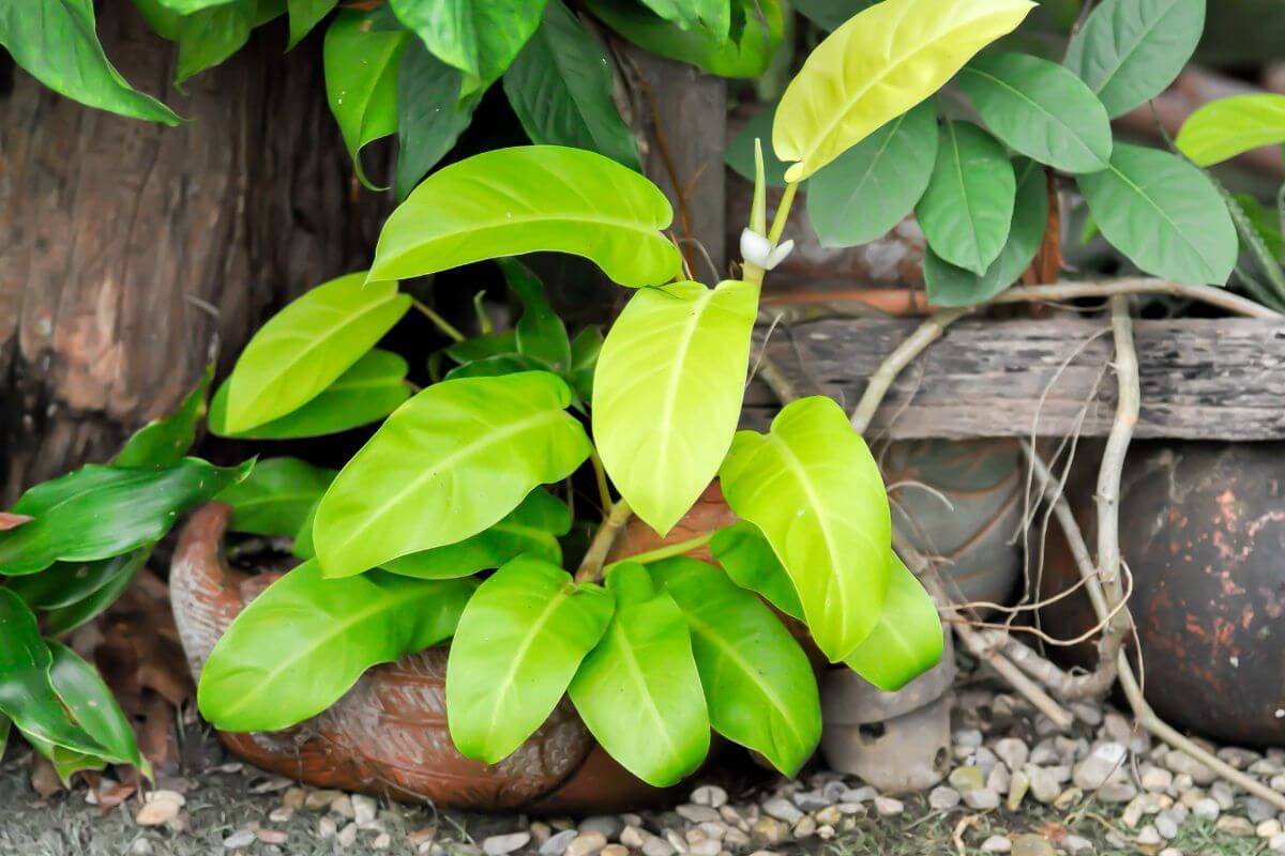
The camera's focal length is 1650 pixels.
Which object is bigger overall: the terracotta pot at (x=390, y=715) or the chartreuse green leaf at (x=532, y=217)?

terracotta pot

Where along the depth axis is the chartreuse green leaf at (x=532, y=217), counting from the camera (centimeters)? No need to be exact.

98

Tell me the distance from the camera to the terracotta pot at (x=390, y=715). Use centimeters. No need to be exact.

108

